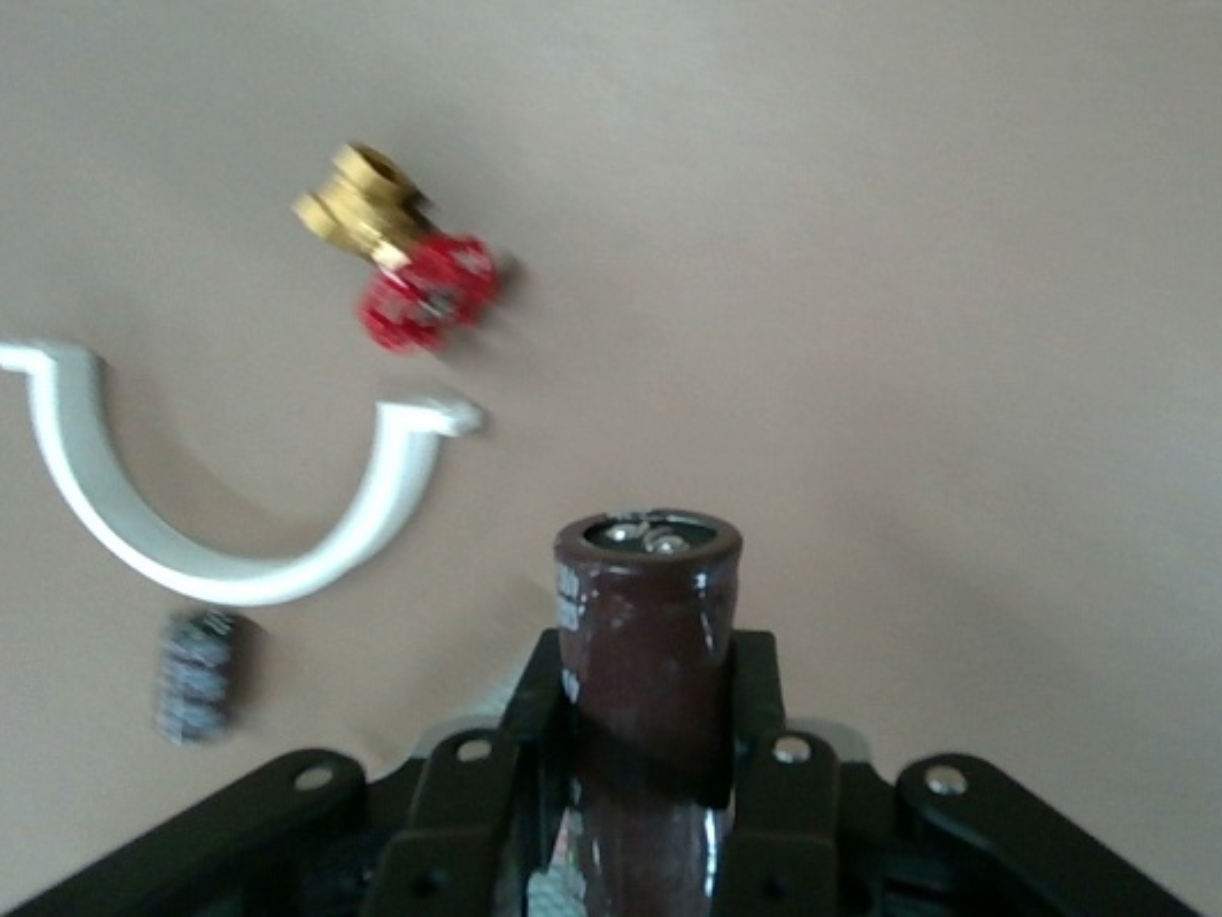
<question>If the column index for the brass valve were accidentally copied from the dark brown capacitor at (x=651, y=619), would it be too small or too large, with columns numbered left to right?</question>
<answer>Too large.</answer>
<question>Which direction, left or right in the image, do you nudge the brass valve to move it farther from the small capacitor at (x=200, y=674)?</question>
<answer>Right.</answer>
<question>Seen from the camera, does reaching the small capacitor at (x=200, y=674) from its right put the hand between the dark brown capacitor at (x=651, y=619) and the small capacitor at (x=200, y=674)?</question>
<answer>Yes.</answer>
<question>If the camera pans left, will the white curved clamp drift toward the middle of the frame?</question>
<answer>Yes.</answer>
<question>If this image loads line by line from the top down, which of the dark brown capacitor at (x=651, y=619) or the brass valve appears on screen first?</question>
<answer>The brass valve.</answer>
